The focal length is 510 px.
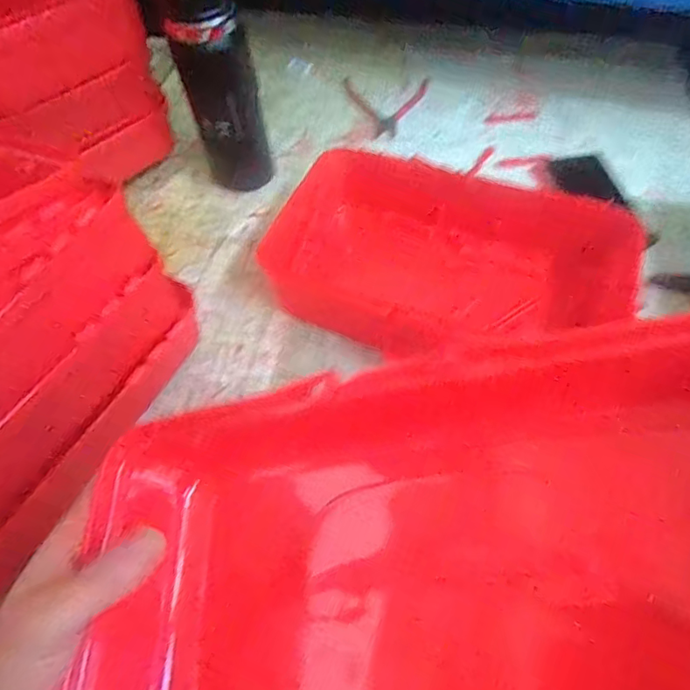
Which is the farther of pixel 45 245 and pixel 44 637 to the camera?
pixel 45 245

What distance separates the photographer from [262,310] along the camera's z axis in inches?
22.18

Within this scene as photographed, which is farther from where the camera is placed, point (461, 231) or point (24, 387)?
point (461, 231)

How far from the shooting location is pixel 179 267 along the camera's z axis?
1.960ft

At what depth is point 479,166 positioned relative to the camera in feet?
2.169

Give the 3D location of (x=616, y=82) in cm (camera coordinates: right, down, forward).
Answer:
(42.8, -41.2, 76.0)

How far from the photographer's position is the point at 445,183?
0.581m

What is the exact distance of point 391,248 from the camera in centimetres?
57.6

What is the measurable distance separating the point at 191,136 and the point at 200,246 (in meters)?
0.171

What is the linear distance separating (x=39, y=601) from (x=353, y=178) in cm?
46.1

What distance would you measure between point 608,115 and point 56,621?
81.6 cm

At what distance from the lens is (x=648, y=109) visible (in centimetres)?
70.0

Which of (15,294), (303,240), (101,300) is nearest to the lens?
(15,294)

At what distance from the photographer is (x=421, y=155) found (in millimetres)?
682

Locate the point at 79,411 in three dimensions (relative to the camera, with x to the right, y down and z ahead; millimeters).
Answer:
(-201, 50, 409)

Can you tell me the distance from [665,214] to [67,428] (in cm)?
67.6

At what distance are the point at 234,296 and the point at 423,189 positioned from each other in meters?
0.247

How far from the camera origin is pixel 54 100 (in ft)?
1.765

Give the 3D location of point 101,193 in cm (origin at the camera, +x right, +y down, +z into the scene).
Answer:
(-17.7, -11.2, 38.4)

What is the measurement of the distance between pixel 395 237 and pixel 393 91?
0.321 metres

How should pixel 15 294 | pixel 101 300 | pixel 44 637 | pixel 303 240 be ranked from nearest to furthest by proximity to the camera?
pixel 44 637, pixel 15 294, pixel 101 300, pixel 303 240

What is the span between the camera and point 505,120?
2.320 feet
